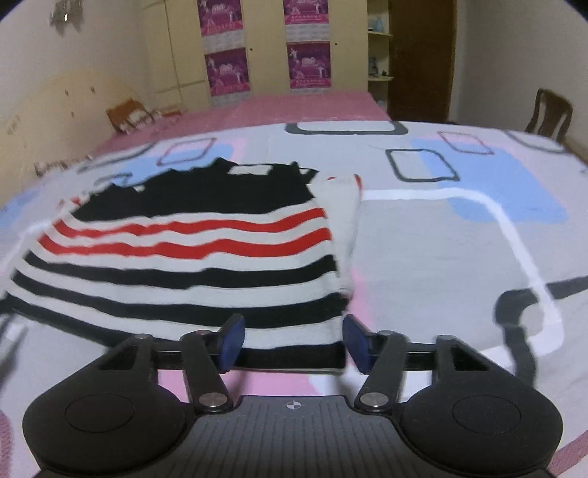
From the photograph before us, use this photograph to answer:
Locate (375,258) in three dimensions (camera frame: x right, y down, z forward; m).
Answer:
(0.074, 0.004, 0.245)

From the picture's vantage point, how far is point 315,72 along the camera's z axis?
2072mm

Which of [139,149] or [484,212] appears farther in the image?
[139,149]

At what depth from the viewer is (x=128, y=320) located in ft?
0.682

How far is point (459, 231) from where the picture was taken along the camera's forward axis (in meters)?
0.265

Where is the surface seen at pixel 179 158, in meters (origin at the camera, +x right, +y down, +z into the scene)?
(-0.222, -0.183, 0.468)

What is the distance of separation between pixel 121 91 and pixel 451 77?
3327mm

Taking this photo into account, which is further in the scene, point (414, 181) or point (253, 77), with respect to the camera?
point (253, 77)

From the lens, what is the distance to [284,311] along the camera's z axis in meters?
0.205

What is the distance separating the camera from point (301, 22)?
5.687ft

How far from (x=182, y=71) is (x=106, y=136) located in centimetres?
104.5

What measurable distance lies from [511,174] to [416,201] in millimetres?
251

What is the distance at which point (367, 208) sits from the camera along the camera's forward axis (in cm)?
30.3

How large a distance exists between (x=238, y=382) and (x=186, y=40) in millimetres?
2735

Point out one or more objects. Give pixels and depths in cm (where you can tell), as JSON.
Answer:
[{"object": "patterned bedsheet", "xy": [441, 250], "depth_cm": 24.6}, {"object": "pink cover", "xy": [294, 107], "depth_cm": 148.7}, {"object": "brown door", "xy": [423, 55], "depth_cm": 214.8}, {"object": "wooden chair", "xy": [549, 114]}]

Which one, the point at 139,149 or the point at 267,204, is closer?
the point at 267,204

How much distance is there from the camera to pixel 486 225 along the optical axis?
0.881 ft

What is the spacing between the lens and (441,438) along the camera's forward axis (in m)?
0.041
